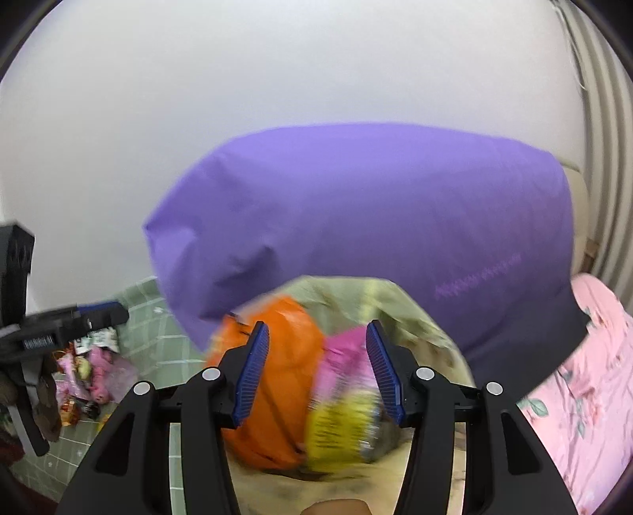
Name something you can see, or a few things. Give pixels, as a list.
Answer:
- orange wrapper (285, 380)
- pink floral blanket (586, 372)

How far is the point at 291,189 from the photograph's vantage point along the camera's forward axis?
29.3 centimetres

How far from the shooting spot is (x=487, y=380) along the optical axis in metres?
0.399

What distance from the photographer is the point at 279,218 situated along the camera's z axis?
0.956 feet

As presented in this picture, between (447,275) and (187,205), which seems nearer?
(187,205)

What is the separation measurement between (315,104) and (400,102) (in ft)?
0.557

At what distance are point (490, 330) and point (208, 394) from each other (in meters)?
0.592

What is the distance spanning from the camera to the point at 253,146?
1.014ft

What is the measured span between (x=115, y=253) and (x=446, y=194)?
59.5 cm

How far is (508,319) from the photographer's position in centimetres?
45.8

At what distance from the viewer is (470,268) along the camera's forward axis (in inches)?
14.73

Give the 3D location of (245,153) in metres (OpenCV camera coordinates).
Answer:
(-0.099, -0.157, 0.305)

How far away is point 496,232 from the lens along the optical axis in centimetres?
37.1

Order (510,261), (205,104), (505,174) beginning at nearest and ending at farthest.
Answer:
1. (205,104)
2. (505,174)
3. (510,261)

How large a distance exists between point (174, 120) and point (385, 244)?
0.380 metres

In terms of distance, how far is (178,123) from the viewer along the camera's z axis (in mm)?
297

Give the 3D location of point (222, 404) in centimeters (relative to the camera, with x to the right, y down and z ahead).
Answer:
(-3.0, 4.4, 6.5)

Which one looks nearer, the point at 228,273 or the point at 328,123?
the point at 228,273
